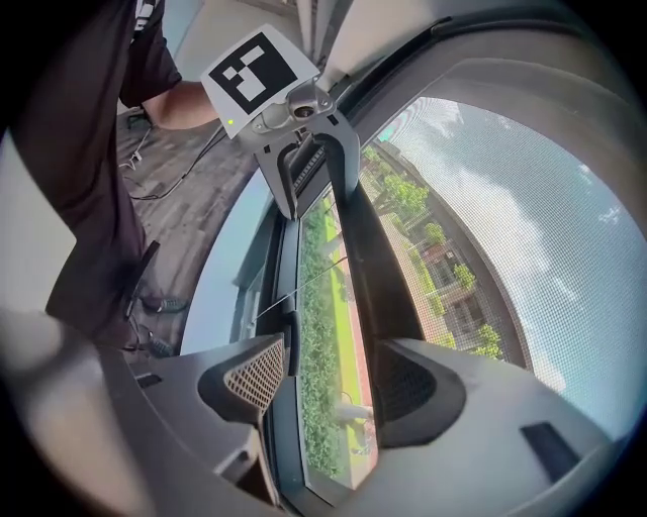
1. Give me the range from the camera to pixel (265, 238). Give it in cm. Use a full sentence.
From where the picture was taken, pixel (265, 238) is about 66.0 cm away.
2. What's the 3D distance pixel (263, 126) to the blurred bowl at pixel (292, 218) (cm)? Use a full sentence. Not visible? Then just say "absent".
absent
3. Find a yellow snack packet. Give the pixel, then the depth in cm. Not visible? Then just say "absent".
absent
